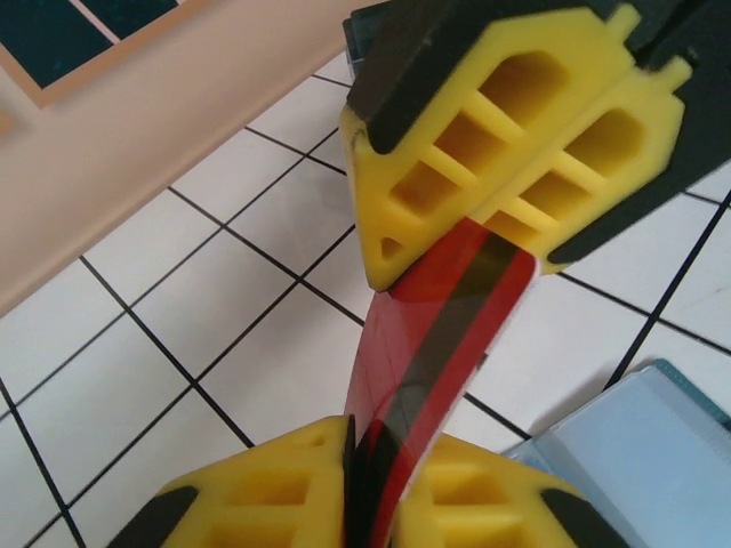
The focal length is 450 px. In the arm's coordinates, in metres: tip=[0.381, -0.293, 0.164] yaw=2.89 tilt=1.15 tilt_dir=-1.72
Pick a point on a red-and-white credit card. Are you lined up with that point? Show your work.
Red-and-white credit card: pixel (440, 331)
Going straight down, the gripper lands at: (370, 441)
Error right in the image ≈ 0.018 m
Error up in the image ≈ 0.003 m
Image right, in the arm's axes = (cos(yaw), sin(yaw)) = (cos(2.89), sin(2.89)) = (-0.969, 0.249)
Image up, in the arm's axes = (-sin(yaw), cos(yaw)) = (-0.249, -0.969)
Move = error right × image right + error up × image up = 0.018 × (-0.969, 0.249) + 0.003 × (-0.249, -0.969) = (-0.018, 0.002) m
Goal = tip + move = (0.381, -0.293) + (-0.018, 0.002) = (0.363, -0.291) m
Distance to move = √((-0.018)² + 0.002²) = 0.018 m
Lined up (within 0.02 m)? 0.018 < 0.02, so yes
